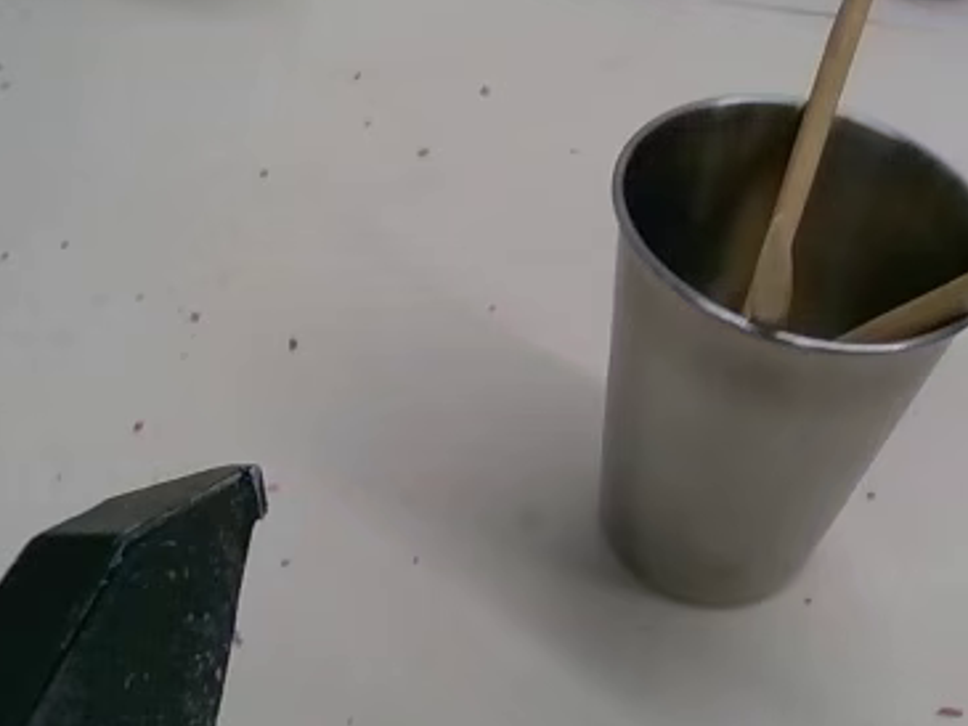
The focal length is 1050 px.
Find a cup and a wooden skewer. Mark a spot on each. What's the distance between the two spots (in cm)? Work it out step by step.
Cup: at (778, 353), depth ≈ 16.1 cm
Wooden skewer: at (812, 115), depth ≈ 18.2 cm
Offset across the image ≈ 4.4 cm
Depth offset = 18.2 - 16.1 = 2.1 cm
Straight-line distance = √(offset across the image² + depth offset²) = √(4.4² + 2.1²) = 4.9 cm
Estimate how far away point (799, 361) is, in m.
0.161
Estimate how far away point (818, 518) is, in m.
0.201
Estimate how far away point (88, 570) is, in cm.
7.2
